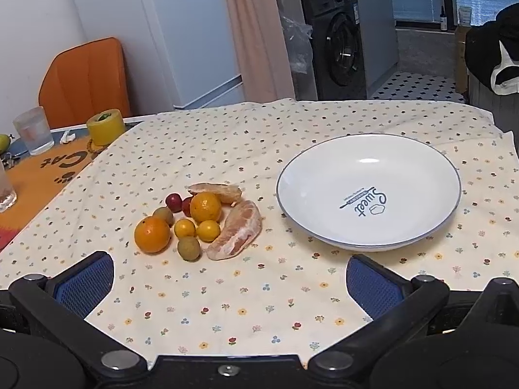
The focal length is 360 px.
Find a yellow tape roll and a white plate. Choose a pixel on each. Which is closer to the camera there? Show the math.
Yellow tape roll: at (105, 126), depth ≈ 72.8 cm
White plate: at (362, 192), depth ≈ 41.1 cm
Comparison: 41.1 < 72.8
Answer: white plate
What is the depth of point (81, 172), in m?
0.628
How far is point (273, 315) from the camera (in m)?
0.304
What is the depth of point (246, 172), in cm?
51.5
